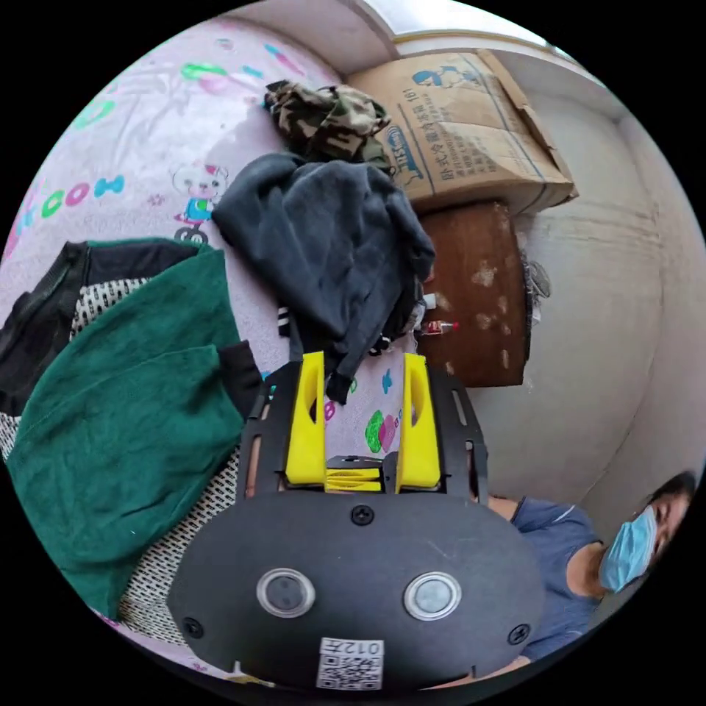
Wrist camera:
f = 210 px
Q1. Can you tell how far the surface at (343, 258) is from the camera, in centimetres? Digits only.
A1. 41.7

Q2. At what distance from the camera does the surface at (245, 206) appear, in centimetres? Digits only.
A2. 22.9

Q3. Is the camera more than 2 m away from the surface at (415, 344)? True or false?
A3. false

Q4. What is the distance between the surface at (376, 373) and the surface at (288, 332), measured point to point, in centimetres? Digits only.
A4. 39.0

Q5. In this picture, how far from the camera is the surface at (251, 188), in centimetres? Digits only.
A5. 22.6

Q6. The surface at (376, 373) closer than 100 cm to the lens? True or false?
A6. true

